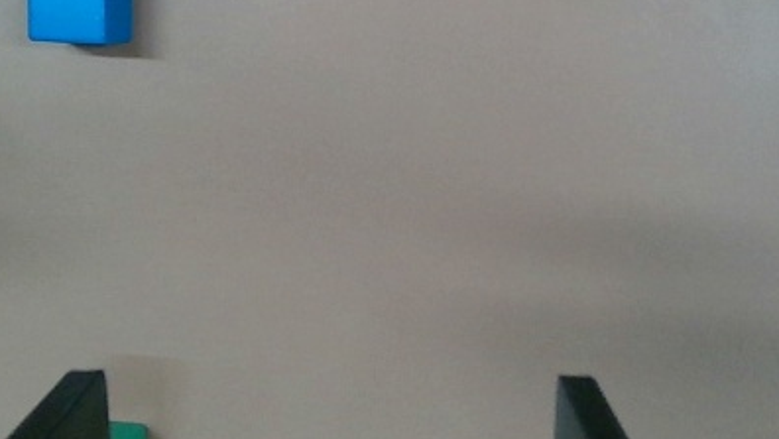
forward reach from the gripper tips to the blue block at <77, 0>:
33.1 cm.
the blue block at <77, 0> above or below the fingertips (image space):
Above.
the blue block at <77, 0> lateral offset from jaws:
18.4 cm to the left.
